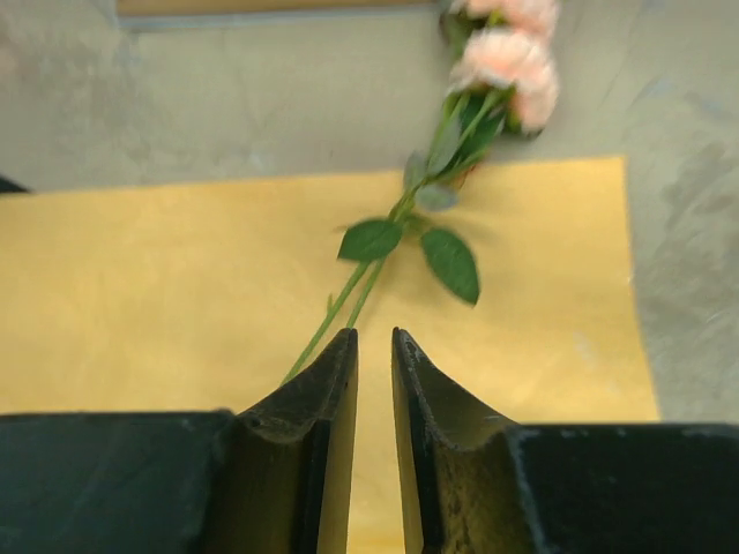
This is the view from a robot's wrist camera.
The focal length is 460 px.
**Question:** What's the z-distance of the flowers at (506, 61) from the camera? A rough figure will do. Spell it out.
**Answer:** Two hundred ninety-three millimetres.

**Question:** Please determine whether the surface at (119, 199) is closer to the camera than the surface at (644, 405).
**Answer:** No.

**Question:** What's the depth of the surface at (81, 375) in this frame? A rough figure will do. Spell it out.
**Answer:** Three hundred forty-seven millimetres.

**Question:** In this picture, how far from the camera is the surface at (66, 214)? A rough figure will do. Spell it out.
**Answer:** Three hundred sixty-seven millimetres.

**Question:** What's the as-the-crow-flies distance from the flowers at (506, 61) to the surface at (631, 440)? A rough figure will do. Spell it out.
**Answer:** Three hundred eleven millimetres.

